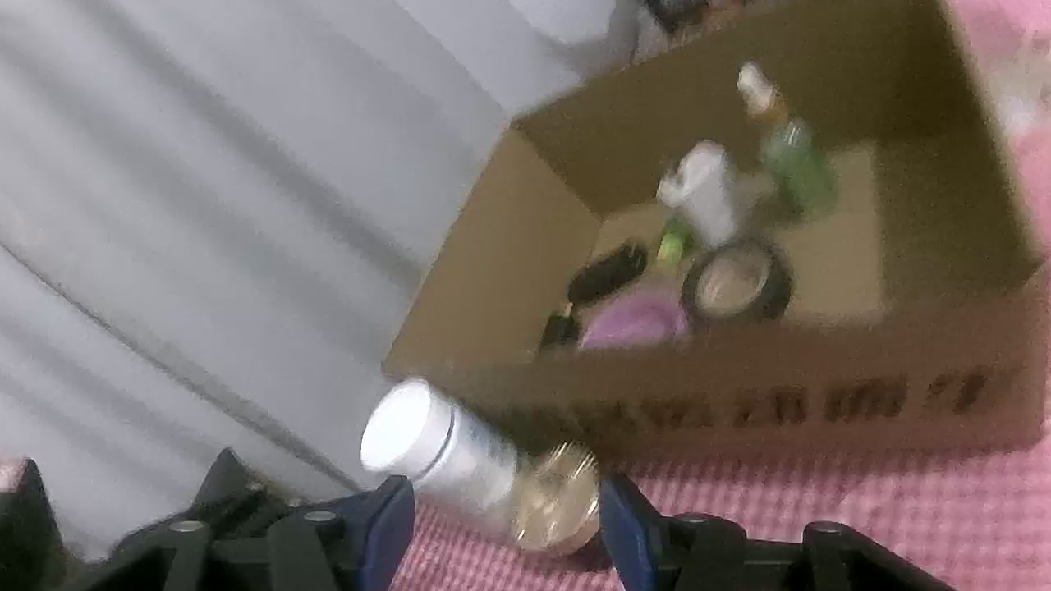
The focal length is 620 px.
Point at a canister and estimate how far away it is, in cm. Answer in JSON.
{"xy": [431, 441], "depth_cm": 30.0}
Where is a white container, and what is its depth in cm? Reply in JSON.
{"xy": [710, 186], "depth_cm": 35.6}
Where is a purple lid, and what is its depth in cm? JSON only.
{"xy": [636, 322], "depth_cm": 37.1}
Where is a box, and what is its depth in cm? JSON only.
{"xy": [759, 408], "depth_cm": 22.7}
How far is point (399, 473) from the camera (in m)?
0.30
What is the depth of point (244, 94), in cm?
117.1
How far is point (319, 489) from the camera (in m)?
1.27
